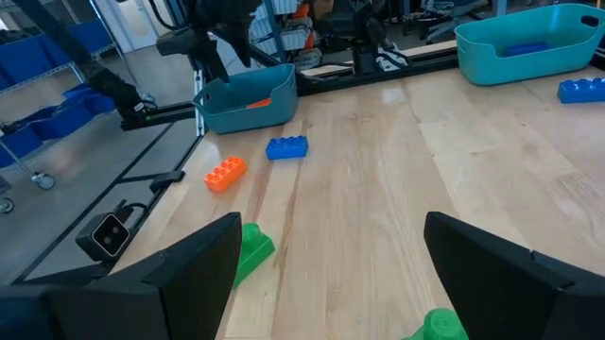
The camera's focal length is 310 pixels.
Quick one: left or right to line the gripper up with the orange brick located at (225, 174)? -> left
In screen terms, is the orange brick located at (225, 174) up or down from the green block located at (257, 244)? -> up
In the camera view, which horizontal direction from the gripper is the green block located at (257, 244) in? -> left
